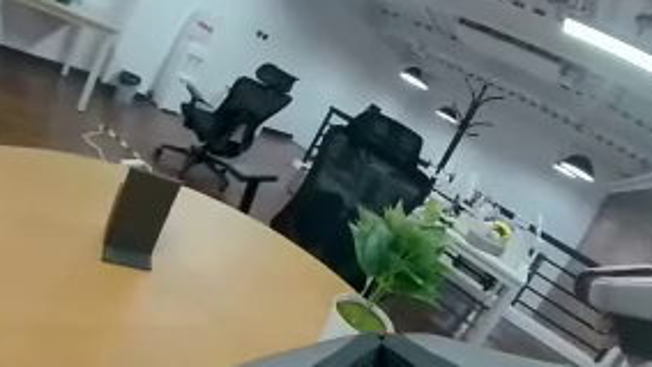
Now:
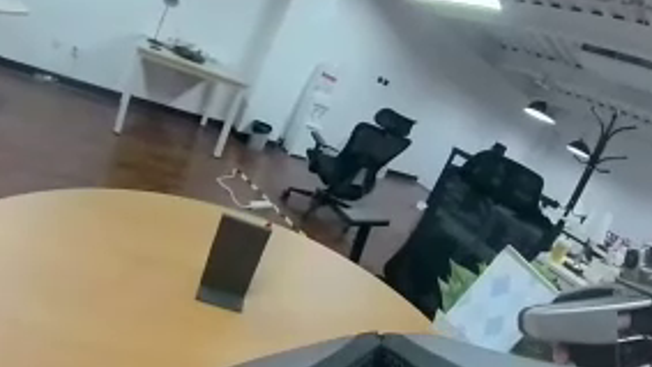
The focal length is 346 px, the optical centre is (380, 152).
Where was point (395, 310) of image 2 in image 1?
[301, 266]
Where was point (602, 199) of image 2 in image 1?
[469, 160]
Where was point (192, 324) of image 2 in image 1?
[101, 286]
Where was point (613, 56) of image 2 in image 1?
[488, 32]
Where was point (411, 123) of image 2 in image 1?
[293, 80]
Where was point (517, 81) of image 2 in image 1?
[394, 46]
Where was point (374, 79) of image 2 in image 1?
[253, 32]
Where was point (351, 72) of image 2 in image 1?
[229, 23]
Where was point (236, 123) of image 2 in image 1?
[101, 73]
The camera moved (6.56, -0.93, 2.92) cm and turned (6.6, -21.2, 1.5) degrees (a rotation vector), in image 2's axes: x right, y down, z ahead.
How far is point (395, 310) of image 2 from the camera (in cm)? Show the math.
Same point in image 1: (301, 266)
Lens distortion: too large to triangulate
Depth by eye ≈ 76.8 cm
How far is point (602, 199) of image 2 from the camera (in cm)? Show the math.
Same point in image 1: (469, 160)
Lens distortion: too large to triangulate
Depth by eye ≈ 463.2 cm
